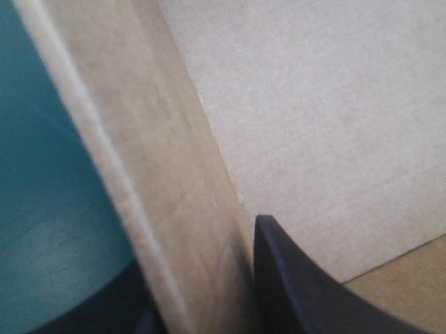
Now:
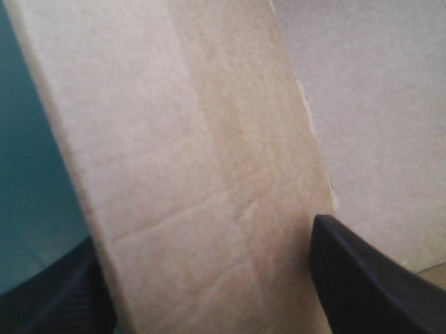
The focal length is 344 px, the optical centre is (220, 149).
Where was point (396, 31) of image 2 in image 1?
out of view
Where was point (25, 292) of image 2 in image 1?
on the gripper
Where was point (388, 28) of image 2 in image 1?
out of view
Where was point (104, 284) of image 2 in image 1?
on the gripper
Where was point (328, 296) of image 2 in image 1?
on the gripper
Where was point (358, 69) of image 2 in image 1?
out of view
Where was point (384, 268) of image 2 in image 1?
on the gripper
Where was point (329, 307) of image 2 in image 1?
on the gripper
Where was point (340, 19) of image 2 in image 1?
out of view
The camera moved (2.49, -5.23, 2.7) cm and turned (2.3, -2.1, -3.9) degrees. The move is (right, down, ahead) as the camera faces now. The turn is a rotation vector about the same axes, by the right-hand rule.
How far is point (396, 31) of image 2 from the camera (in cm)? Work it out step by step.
In image 1: out of view, so can't triangulate
Depth ≈ 17.6 cm
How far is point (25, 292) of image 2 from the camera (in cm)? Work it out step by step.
In image 1: it moves with the camera, so can't triangulate
Depth ≈ 7.3 cm
